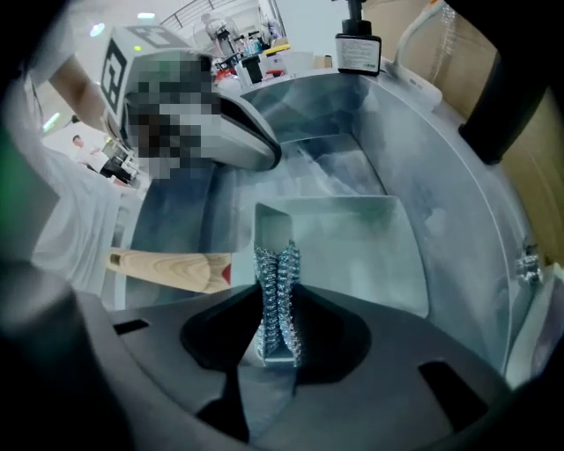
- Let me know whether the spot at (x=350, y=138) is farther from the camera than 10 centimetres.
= yes
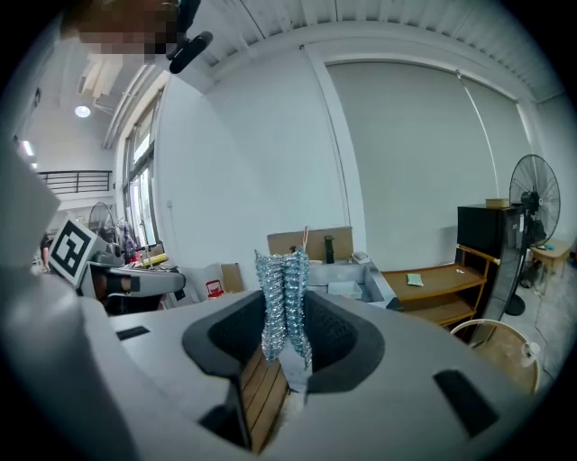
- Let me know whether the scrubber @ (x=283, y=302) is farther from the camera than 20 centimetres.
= no
